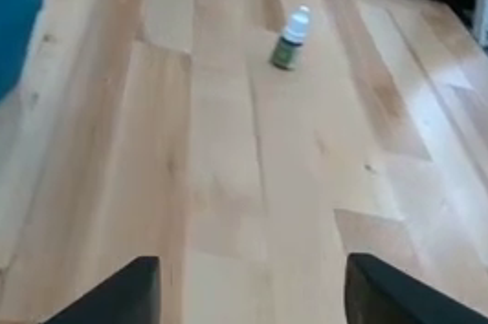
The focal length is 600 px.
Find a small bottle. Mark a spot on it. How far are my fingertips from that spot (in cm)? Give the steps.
Where the fingertips would meet: pixel (259, 285), depth ≈ 11.0 cm
Small bottle: pixel (283, 57), depth ≈ 46.6 cm
Ahead = object depth − fingertip depth = 46.6 − 11.0 = 35.6 cm
Right of the fingertips ≈ 5.2 cm
Down from the fingertips ≈ -11.6 cm
Distance = √(ahead² + right² + down²) = √(35.6² + 5.2² + (-11.6)²) = 37.8 cm
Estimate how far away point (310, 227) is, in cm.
33.0
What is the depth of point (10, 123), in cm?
32.8
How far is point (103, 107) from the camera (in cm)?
36.3
